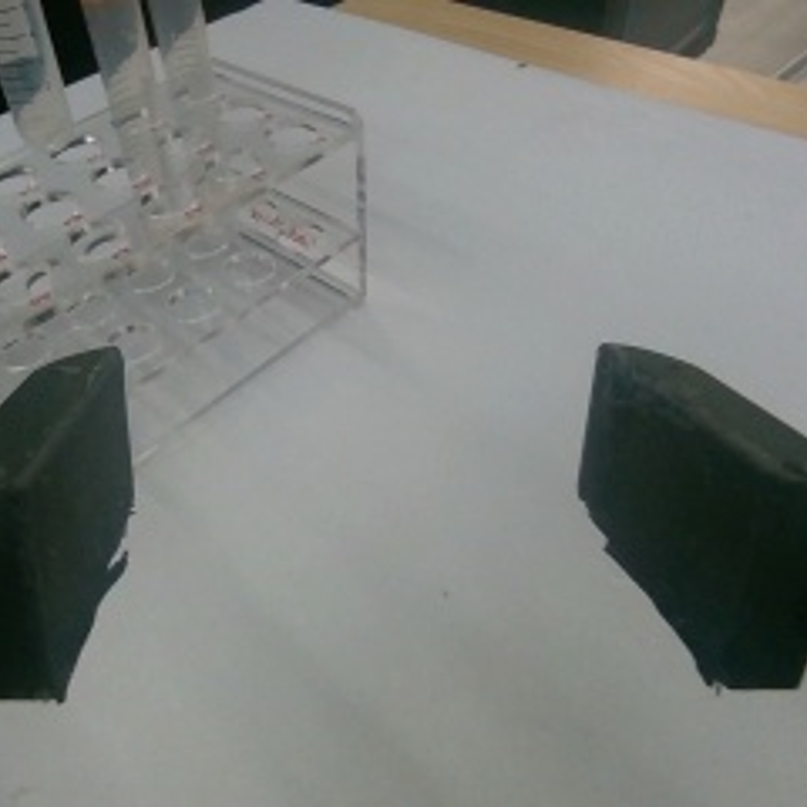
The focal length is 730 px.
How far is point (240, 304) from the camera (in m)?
0.236
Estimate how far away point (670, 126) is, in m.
0.343
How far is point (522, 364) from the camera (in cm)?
24.6
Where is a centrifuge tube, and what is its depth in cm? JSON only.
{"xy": [35, 68], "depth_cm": 19.3}
